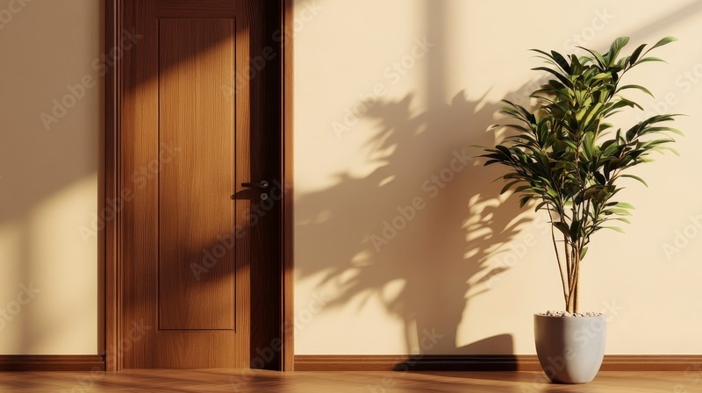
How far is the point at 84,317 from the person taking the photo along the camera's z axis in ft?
13.7

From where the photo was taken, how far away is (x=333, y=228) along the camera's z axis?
421 cm

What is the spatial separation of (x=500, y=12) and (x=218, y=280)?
207cm

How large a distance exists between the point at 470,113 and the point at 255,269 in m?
1.42

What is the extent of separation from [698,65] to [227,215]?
2.62m

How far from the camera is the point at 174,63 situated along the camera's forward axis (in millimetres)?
4263

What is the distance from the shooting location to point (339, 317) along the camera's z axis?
421 centimetres

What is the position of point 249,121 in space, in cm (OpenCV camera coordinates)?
(-55, -41, 430)

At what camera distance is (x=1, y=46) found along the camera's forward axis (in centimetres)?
414

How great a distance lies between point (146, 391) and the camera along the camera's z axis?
11.9 ft

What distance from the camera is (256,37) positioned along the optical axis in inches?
169

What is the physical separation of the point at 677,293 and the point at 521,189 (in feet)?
3.54

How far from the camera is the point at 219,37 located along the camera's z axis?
4284mm

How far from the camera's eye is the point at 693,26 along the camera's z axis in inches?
169

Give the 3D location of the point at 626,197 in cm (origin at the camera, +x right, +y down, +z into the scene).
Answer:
(145, 1, 426)

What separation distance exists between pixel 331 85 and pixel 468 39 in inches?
30.1

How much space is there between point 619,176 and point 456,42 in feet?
3.54

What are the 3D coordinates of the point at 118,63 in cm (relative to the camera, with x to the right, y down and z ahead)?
(-123, -71, 420)
